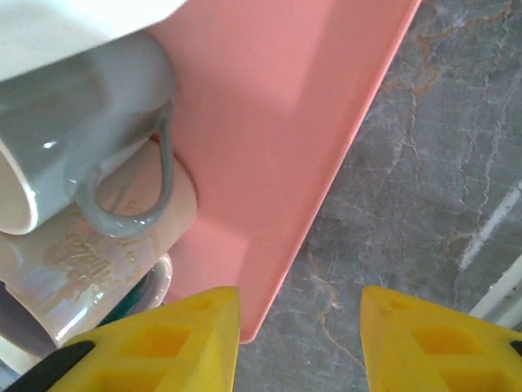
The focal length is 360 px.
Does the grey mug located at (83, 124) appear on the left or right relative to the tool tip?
left

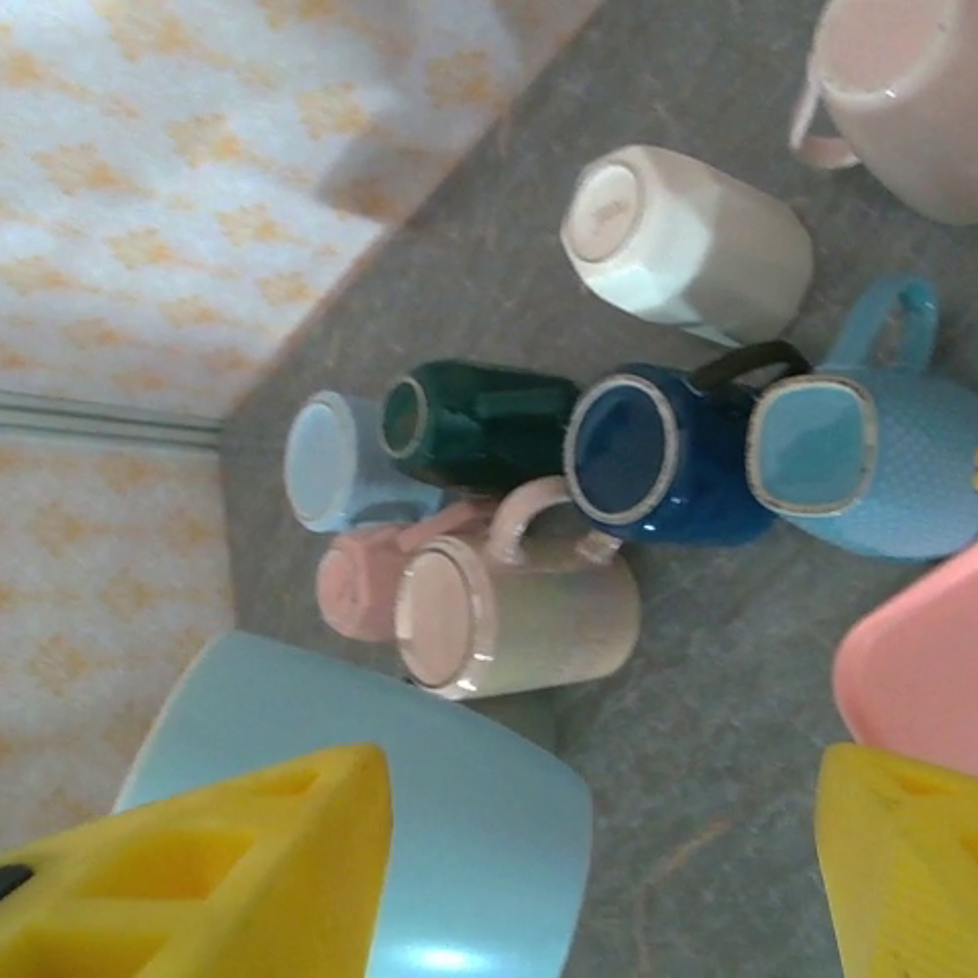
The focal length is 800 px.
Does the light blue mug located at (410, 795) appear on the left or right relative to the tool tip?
left

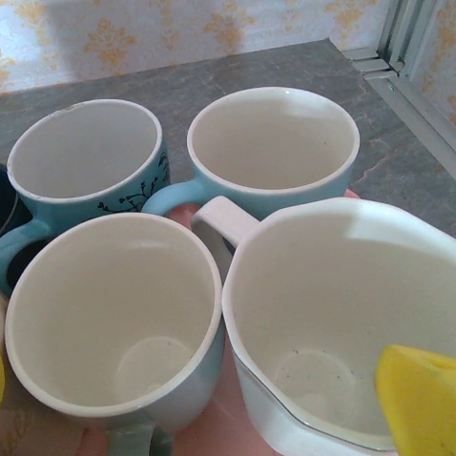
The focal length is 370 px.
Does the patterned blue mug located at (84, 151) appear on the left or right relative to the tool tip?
left

